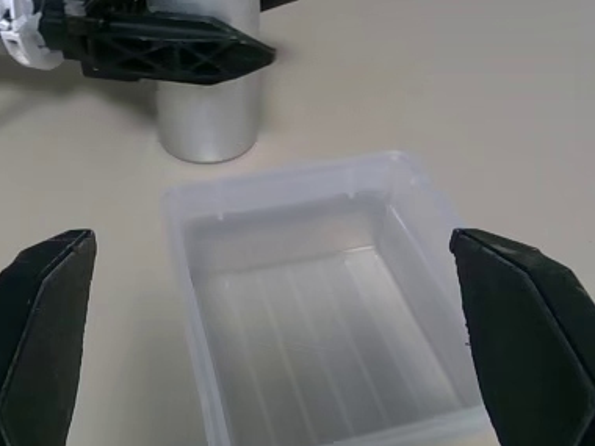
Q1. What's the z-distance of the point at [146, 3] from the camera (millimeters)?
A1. 278 mm

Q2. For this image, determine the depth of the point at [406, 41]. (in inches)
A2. 16.9 in

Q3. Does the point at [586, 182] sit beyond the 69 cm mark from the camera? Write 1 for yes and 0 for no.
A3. 0

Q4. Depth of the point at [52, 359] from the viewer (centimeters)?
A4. 9.4 cm

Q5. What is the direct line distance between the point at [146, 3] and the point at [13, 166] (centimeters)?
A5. 10.8 cm

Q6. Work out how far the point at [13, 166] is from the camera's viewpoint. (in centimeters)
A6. 30.2 cm

